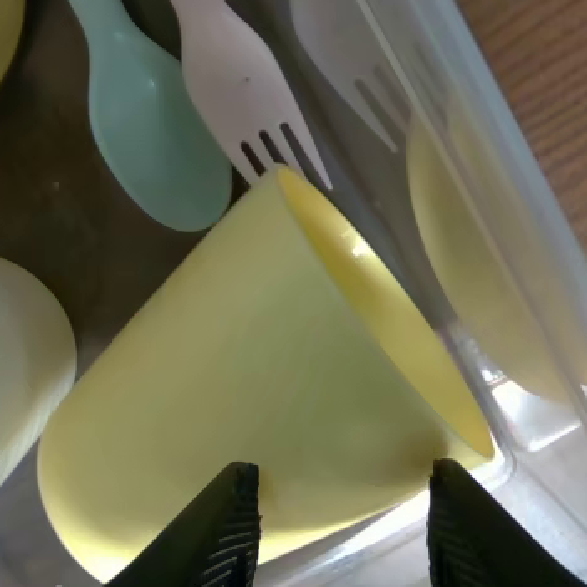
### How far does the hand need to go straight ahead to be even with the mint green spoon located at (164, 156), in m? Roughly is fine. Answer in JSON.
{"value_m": 0.08}

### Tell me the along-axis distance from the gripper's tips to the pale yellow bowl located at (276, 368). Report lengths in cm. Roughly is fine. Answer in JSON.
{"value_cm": 1}

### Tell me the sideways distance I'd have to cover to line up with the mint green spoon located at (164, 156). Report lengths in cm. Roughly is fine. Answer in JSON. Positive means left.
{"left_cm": 4}

